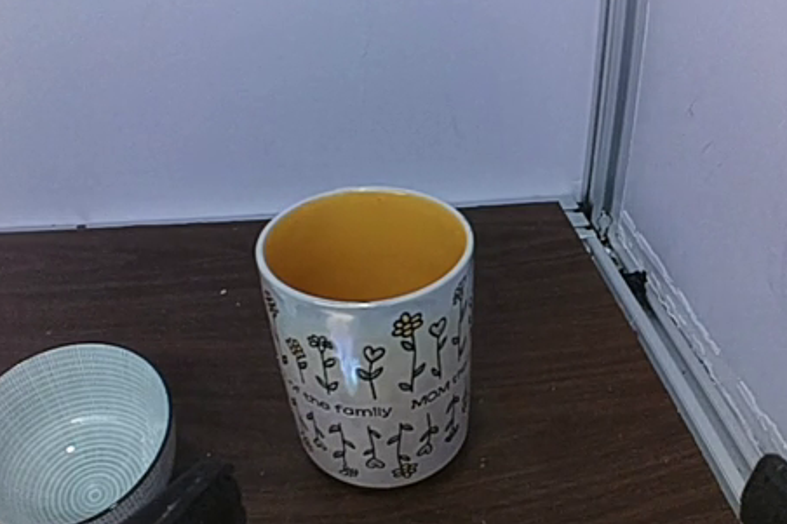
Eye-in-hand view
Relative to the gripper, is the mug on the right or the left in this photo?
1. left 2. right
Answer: 1
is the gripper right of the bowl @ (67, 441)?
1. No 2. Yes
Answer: 2
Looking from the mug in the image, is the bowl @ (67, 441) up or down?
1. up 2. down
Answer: 2
